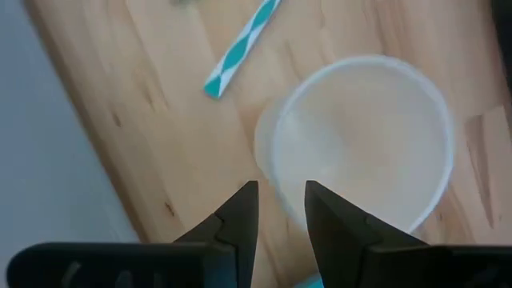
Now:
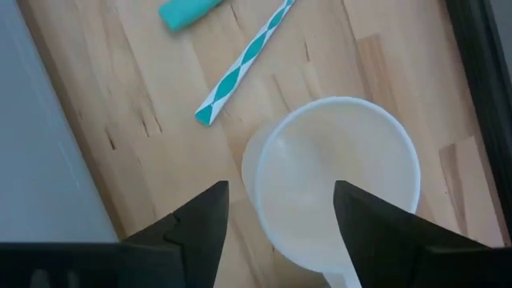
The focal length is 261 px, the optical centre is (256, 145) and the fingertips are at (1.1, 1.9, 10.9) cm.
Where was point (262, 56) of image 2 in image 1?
[273, 21]
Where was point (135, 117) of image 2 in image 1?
[140, 93]
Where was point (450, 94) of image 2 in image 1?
[478, 59]
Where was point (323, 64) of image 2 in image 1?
[339, 28]
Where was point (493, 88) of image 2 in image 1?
out of view
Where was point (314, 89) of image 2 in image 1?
[329, 56]
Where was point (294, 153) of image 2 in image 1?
[309, 125]
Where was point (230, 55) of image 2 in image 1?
[239, 21]
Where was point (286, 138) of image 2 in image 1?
[300, 110]
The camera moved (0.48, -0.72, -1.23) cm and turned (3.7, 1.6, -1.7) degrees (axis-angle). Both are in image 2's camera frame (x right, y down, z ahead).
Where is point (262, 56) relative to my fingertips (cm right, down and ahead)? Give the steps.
Same point in image 1: (273, 21)
Lens distortion: small
Without the rotation = (273, 21) rotated by (-3.7, -1.6, 1.7) degrees = (269, 42)
Parallax in y = 42 − 56 = -14 px
Pixels from centre = 42 − 145 = -103 px
Depth = (focal length × move down − pixels from centre × move ahead) / parallax = (261 × (-0.72) − (-103) × (-1.23)) / (-14) = (-187.92 − 126.69) / (-14) = -314.61 / (-14) = 22.5 cm
Right of the camera = (x − centre x) × depth / focal length = (262 − 256) × 22.5 / 261 = 0.5 cm
Down from the camera = (y − centre y) × depth / focal length = (56 − 145) × 22.5 / 261 = -7.7 cm
Offset = (right, down, depth) − fingertips = (0.5, -7.7, 22.5) − (1.1, 1.9, 10.9) = (-0.6, -9.6, 11.6) cm
Would the fingertips close on that exact spot? no
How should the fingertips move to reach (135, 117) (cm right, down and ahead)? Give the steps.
Same point in image 1: (140, 93)
Lens distortion: small
Without the rotation = (140, 93) rotated by (-3.7, -1.6, 1.7) degrees = (134, 106)
Parallax in y = 106 − 117 = -11 px
Pixels from centre = 106 − 145 = -39 px
Depth = (focal length × move down − pixels from centre × move ahead) / parallax = (261 × (-0.72) − (-39) × (-1.23)) / (-11) = (-187.92 − 47.97) / (-11) = -235.89 / (-11) = 21.4 cm
Right of the camera = (x − centre x) × depth / focal length = (135 − 256) × 21.4 / 261 = -9.9 cm
Down from the camera = (y − centre y) × depth / focal length = (117 − 145) × 21.4 / 261 = -2.3 cm
Offset = (right, down, depth) − fingertips = (-9.9, -2.3, 21.4) − (1.1, 1.9, 10.9) = (-11.0, -4.2, 10.5) cm
Would the fingertips close on that exact spot? no
